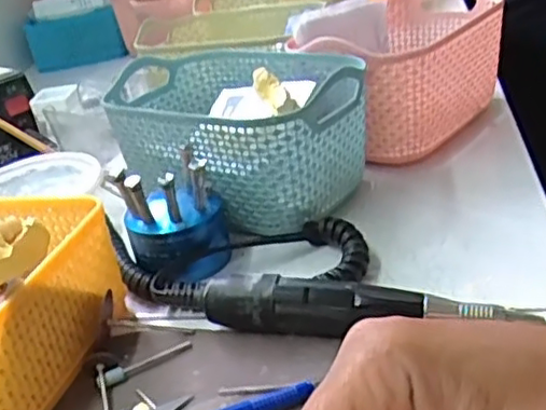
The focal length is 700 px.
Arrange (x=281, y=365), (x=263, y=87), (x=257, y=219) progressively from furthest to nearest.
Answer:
(x=263, y=87) > (x=257, y=219) > (x=281, y=365)

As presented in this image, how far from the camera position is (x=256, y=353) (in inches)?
13.23

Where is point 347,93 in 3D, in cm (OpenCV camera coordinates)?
(4.4, -6.7, 42.4)

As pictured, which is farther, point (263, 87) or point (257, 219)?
point (263, 87)

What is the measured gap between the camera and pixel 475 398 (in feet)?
0.589

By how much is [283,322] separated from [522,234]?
0.519 feet

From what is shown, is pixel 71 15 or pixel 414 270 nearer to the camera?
pixel 414 270

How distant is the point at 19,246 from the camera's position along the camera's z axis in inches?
13.30

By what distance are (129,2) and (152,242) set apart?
0.585 meters

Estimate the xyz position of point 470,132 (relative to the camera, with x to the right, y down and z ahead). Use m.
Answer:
(0.147, -0.054, 0.533)

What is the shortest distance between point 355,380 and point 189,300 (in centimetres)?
19.0

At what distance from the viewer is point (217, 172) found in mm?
424

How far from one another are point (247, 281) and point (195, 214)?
7.1 cm

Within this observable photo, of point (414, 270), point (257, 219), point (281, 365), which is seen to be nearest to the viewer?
point (281, 365)

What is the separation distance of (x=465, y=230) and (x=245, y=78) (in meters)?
0.202

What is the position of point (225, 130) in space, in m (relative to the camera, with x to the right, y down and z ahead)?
(-0.028, -0.043, 0.402)

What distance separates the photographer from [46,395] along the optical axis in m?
0.312

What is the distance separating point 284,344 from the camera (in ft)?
1.110

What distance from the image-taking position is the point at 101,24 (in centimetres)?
92.0

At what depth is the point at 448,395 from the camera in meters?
0.182

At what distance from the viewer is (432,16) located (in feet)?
2.035

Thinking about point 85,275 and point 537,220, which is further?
point 537,220
